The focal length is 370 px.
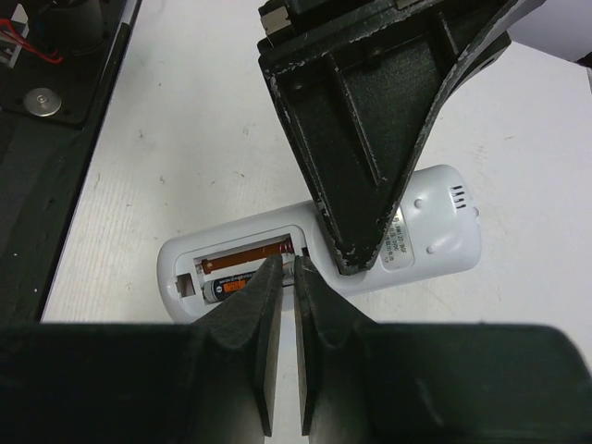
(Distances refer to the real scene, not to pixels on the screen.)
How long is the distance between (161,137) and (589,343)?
56.5 centimetres

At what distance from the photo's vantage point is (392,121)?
0.429ft

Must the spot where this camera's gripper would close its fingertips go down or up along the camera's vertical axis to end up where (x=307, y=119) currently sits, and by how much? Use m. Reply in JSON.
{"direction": "up", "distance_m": 0.056}

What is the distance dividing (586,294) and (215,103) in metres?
0.529

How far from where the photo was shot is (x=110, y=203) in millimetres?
333

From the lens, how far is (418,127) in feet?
0.426

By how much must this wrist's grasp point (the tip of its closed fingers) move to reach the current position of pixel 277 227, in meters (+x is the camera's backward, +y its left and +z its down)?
(-0.004, 0.004, -0.016)

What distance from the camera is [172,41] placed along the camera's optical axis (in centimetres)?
40.3

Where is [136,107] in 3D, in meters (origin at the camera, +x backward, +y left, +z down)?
(-0.367, 0.160, -0.115)

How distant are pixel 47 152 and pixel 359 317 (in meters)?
0.351

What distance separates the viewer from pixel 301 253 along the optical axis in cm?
14.9

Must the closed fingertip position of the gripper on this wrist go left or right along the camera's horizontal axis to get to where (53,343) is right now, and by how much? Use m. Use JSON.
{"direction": "left", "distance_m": 0.019}

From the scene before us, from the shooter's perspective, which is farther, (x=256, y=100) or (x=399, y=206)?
(x=256, y=100)

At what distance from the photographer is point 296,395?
0.330 m

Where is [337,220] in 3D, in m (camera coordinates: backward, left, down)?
(-0.136, -0.016, 0.000)

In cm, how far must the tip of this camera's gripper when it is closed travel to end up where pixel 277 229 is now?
1.6

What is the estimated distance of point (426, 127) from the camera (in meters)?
0.127

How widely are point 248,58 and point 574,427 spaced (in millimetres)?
454

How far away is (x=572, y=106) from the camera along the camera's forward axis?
1.936 feet

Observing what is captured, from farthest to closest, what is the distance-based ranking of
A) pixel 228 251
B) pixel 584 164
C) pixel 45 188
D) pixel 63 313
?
pixel 584 164 > pixel 45 188 > pixel 63 313 > pixel 228 251

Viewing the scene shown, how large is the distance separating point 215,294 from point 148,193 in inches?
8.84

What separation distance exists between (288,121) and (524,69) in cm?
62.3

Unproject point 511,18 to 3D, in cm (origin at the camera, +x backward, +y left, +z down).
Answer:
(-12.2, -7.4, -6.8)

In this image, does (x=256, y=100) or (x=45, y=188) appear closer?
(x=45, y=188)

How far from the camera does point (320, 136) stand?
13.4 cm

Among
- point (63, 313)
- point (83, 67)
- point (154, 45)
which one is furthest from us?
point (154, 45)

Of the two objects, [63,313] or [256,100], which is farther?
[256,100]
